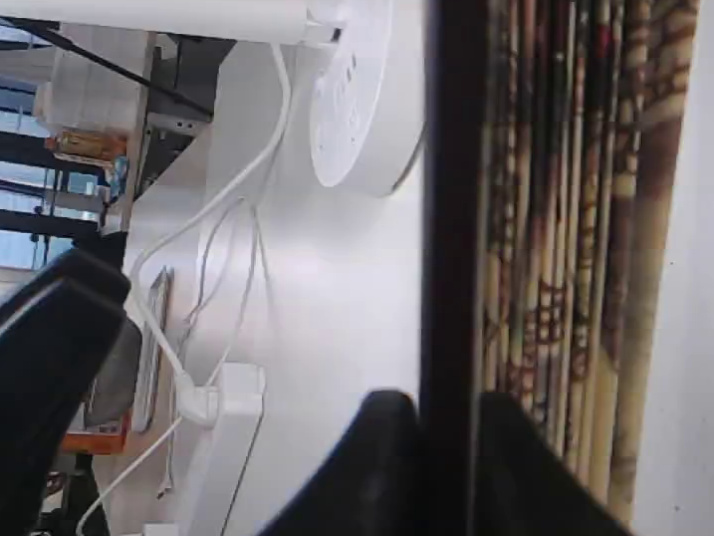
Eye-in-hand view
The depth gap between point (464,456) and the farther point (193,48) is 239 cm.
